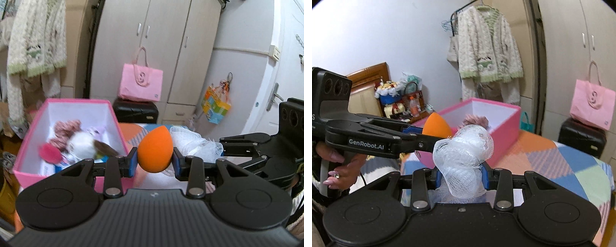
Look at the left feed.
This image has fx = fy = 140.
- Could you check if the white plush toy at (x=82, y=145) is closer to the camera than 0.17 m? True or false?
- False
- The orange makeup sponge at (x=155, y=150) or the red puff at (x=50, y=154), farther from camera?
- The red puff
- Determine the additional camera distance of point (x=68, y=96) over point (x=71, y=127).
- 0.832 m
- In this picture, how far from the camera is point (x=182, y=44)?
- 1.096 m
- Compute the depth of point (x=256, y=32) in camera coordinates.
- 0.682 m
